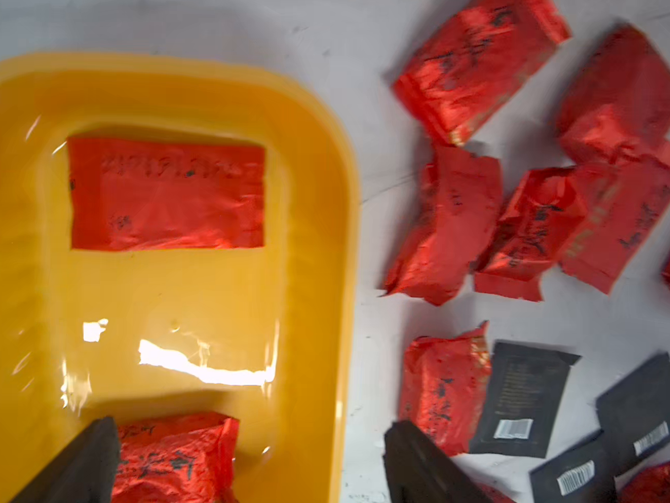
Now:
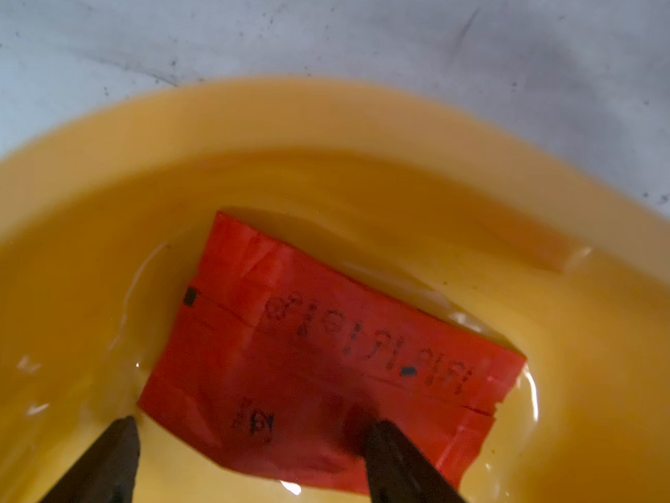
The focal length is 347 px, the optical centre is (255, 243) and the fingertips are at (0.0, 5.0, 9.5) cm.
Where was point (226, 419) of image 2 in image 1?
[106, 228]
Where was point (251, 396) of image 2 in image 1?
[113, 212]
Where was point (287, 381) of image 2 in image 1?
[129, 199]
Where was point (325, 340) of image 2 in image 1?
[141, 175]
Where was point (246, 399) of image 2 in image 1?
[111, 214]
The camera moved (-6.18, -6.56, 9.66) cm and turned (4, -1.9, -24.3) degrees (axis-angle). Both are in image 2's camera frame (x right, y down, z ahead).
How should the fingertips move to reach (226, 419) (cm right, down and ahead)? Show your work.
In image 1: (106, 228)
Lens distortion: small
With the camera's turn undone = (106, 228) rotated by (-4, 1.9, 24.3) degrees = (134, 195)
Disparity in y = 195 - 419 = -224 px
Pixels from centre = 195 - 243 = -48 px
Depth = (focal length * move down - pixels from centre * move ahead) / disparity = (347 * (-6.56) - (-48) * 9.66) / (-224) = (-2276.32 - (-463.68)) / (-224) = -1812.64 / (-224) = 8.1 cm
Right of the camera ~ -0.7 cm
Down from the camera ~ 3.9 cm
From the fingertips = (right, down, depth) - fingertips = (-0.7, 3.9, 8.1) - (0.0, 5.0, 9.5) = (-0.7, -1.1, -1.4) cm
Is that point where the fingertips would close? maybe
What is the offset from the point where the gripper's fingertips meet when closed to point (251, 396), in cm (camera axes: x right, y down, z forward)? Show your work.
In image 1: (113, 212)
Lens distortion: small
With the camera's turn undone = (113, 212) rotated by (-4, 1.9, 24.3) degrees = (147, 184)
Disparity in y = 184 - 396 = -212 px
Pixels from centre = 184 - 243 = -59 px
Depth = (focal length * move down - pixels from centre * move ahead) / disparity = (347 * (-6.56) - (-59) * 9.66) / (-212) = (-2276.32 - (-569.94)) / (-212) = -1706.38 / (-212) = 8.0 cm
Right of the camera ~ -0.1 cm
Down from the camera ~ 3.3 cm
From the fingertips = (right, down, depth) - fingertips = (-0.1, 3.3, 8.0) - (0.0, 5.0, 9.5) = (-0.1, -1.7, -1.5) cm
Is that point where the fingertips would close? no
